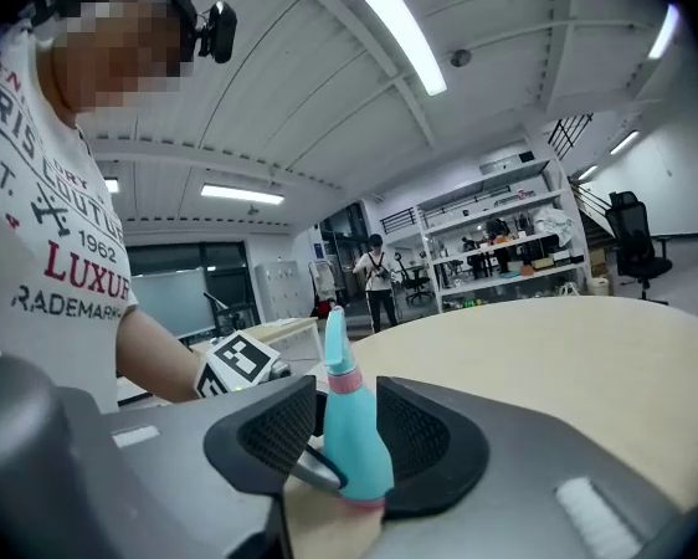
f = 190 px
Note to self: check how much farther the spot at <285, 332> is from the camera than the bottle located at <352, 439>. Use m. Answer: 1.34 metres
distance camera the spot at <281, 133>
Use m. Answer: 1.81 metres
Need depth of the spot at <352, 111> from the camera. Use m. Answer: 1.74 metres
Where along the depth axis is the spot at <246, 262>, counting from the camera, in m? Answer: 3.95 metres
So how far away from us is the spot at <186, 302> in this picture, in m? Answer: 2.92 metres
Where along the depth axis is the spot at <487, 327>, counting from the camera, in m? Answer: 0.51 metres
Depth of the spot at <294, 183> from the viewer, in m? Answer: 2.67 metres
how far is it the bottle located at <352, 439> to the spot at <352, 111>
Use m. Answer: 2.63 metres
